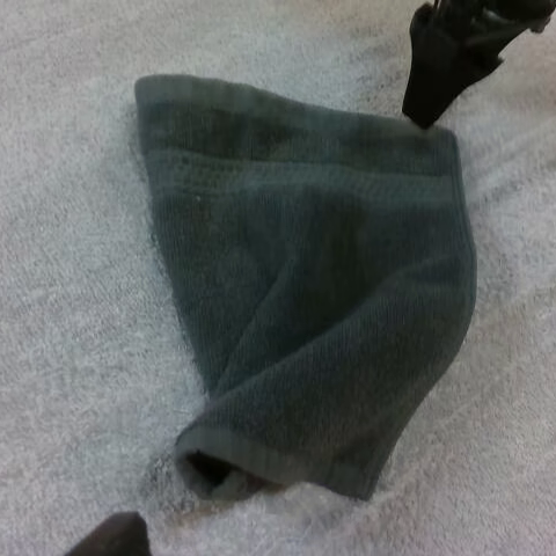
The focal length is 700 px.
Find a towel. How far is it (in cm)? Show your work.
Position in the image: (313, 234)
Edges: (174, 296), (474, 263)
Apparent span = √((474 − 174)² + (296 − 263)²) = 302 px
Actual span ≈ 15.5 cm
Distance from the camera = focal length × actual span / apparent span = 700 × 15.5 / 302 = 35.9 cm
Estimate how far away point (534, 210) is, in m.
0.434
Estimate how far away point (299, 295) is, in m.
0.345
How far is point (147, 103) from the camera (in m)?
0.381
